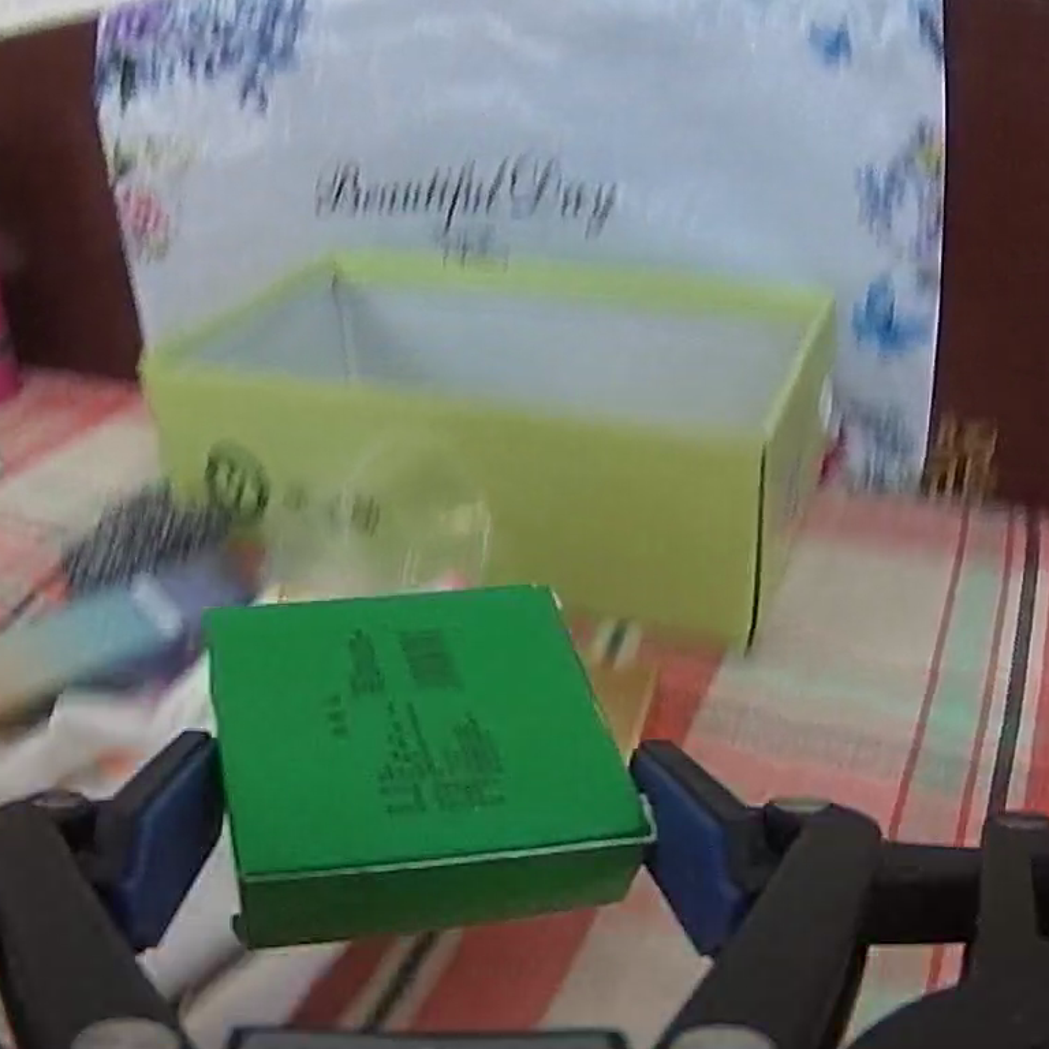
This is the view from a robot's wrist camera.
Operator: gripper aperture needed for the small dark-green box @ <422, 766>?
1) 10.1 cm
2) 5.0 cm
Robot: 2
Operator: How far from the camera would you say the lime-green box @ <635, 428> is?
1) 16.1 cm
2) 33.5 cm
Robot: 2
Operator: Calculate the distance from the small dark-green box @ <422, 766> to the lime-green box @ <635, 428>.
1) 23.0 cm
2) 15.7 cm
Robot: 1
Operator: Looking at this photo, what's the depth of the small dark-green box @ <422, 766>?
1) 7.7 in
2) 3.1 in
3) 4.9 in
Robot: 3
